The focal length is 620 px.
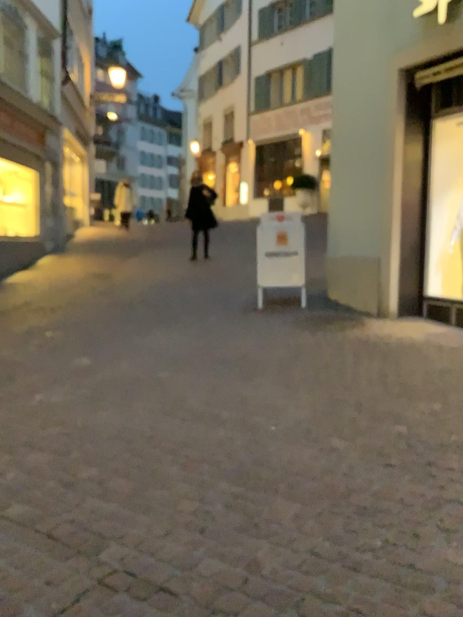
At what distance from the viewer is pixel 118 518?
257 centimetres

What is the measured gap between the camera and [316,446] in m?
3.15

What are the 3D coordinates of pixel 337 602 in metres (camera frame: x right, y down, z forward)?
(0.33, 0.91, 1.97)

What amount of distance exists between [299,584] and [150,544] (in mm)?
603

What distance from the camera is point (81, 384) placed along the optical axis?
4435 mm

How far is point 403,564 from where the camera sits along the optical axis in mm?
2134

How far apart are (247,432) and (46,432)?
3.82ft

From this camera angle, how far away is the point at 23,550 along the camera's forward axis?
2.39 m

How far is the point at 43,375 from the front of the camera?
15.3ft

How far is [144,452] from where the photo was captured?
321 centimetres

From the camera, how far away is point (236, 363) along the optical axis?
467 centimetres

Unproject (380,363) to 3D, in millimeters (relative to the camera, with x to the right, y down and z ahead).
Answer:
(1090, 406, 4573)

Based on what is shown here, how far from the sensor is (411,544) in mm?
2252

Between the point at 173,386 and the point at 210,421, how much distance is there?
728 millimetres

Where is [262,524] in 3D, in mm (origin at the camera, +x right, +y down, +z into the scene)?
(120, 839, 2448)

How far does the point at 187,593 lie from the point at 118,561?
33cm
